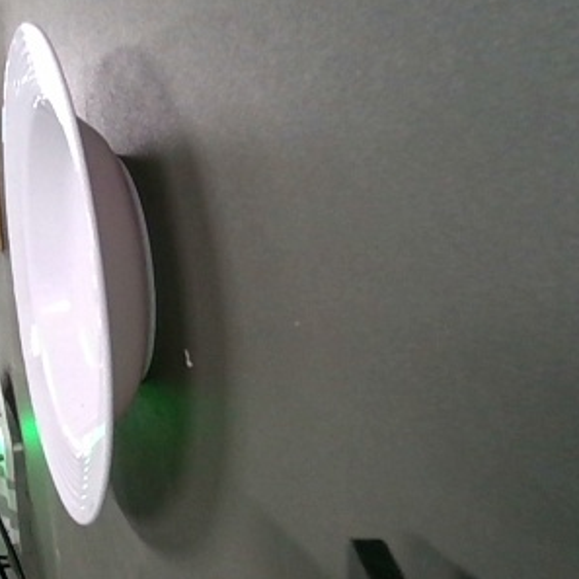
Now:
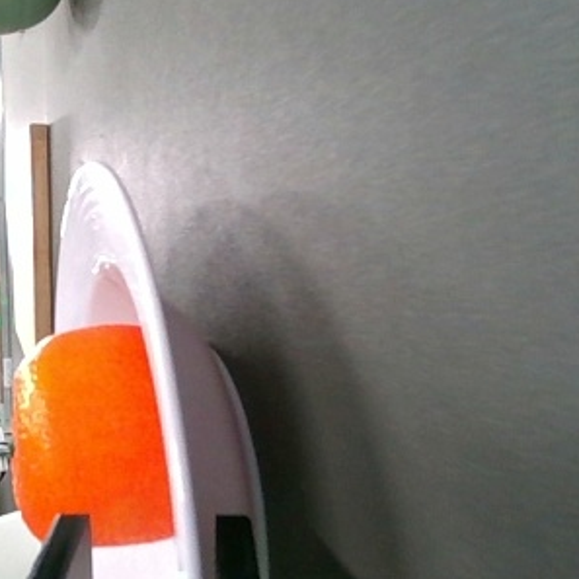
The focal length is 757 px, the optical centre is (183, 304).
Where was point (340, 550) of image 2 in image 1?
[190, 243]
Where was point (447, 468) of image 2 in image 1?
[228, 165]
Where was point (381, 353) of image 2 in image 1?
[200, 115]
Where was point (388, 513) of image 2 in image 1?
[208, 205]
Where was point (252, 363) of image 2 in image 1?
[141, 152]
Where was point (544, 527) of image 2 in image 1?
[260, 173]
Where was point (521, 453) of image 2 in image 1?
[251, 140]
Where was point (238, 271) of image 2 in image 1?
[130, 93]
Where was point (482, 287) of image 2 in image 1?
[235, 61]
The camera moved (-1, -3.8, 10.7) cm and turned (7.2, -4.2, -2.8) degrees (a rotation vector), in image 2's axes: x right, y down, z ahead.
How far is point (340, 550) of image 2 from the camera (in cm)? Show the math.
Match in image 1: (190, 243)
Lens distortion: small
Corrected for the turn = (190, 243) rotated by (-7.2, 4.2, 2.8) degrees = (246, 340)
Shift in y = 340 - 550 = -210 px
Pixels from centre = 340 - 304 = 36 px
Depth = (focal length × move down - pixels from centre × move ahead) / shift = (757 × (-3.8) - 36 × 10.7) / (-210) = (-2876.6 - 385.2) / (-210) = -3261.8 / (-210) = 15.5 cm
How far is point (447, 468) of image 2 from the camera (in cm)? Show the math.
Match in image 1: (228, 165)
Lens distortion: small
Corrected for the turn = (228, 165) rotated by (-7.2, 4.2, 2.8) degrees = (287, 265)
Shift in y = 265 - 468 = -203 px
Pixels from centre = 265 - 304 = -39 px
Depth = (focal length × move down - pixels from centre × move ahead) / shift = (757 × (-3.8) - (-39) × 10.7) / (-203) = (-2876.6 - (-417.3)) / (-203) = -2459.3 / (-203) = 12.1 cm
